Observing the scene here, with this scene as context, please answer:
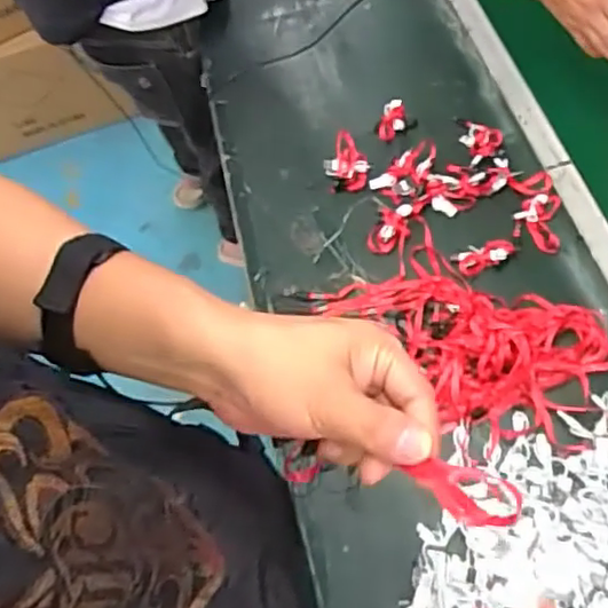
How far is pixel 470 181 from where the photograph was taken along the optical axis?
0.86 metres

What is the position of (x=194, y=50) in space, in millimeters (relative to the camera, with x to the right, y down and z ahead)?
(-177, -415, 1093)

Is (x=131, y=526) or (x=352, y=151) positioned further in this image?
(x=352, y=151)

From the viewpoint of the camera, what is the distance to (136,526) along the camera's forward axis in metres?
0.36

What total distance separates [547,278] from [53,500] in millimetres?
624

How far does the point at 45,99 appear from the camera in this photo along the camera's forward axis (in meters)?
1.81

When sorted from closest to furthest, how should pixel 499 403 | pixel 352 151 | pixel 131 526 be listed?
pixel 131 526 < pixel 499 403 < pixel 352 151

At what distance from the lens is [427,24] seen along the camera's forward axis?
1.02m

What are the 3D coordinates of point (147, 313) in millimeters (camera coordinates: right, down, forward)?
(-84, 2, 400)

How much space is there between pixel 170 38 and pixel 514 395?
0.76m

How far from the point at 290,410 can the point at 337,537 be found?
0.39m

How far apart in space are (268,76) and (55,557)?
2.648 ft

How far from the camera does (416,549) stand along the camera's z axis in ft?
2.29

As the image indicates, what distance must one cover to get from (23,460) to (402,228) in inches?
23.55

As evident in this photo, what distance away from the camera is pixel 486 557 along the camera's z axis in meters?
0.65

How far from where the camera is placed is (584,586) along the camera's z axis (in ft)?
2.04

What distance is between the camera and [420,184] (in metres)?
0.88

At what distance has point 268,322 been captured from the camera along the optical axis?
38.8 centimetres

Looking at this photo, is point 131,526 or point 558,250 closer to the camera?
point 131,526

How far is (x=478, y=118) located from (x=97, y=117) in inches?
48.75

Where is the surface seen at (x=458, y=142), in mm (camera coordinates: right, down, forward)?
(216, -225, 905)

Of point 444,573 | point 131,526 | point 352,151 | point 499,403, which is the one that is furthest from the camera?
point 352,151
